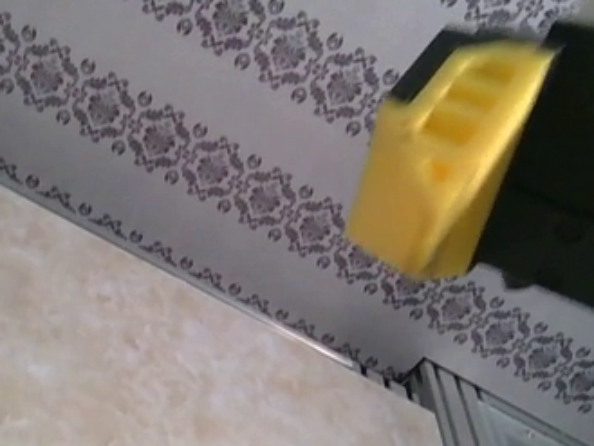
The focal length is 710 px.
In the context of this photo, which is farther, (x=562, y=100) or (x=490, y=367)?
(x=490, y=367)

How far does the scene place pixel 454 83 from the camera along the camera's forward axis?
168 mm

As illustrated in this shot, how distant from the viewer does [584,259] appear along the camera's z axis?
20.0 cm

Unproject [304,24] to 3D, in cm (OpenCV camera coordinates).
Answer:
(0.4, -17.0, 63.5)

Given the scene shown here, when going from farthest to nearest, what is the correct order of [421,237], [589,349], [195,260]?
[589,349] → [195,260] → [421,237]

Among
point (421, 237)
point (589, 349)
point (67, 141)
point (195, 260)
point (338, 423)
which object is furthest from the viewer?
point (589, 349)

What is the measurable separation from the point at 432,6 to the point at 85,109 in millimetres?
319

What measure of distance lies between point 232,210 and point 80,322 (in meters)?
0.235

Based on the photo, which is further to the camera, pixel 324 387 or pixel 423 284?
pixel 423 284

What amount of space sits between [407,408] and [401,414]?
0.015m

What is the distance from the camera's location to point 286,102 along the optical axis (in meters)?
0.667

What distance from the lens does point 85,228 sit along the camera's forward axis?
0.669m

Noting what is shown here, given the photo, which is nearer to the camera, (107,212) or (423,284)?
(107,212)

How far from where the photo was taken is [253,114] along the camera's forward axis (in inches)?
26.41

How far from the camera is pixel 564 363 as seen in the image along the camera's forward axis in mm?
814

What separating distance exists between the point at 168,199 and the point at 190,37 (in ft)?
0.529

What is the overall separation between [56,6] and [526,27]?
40.2 centimetres

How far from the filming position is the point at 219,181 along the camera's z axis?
700 millimetres

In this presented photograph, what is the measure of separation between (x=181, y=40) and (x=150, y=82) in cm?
4.8

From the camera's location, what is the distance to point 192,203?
711 mm

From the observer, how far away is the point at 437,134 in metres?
0.158

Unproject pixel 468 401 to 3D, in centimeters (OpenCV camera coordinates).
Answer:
(18.2, 19.3, 78.5)

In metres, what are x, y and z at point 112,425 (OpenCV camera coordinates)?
(-0.123, 0.136, 0.458)
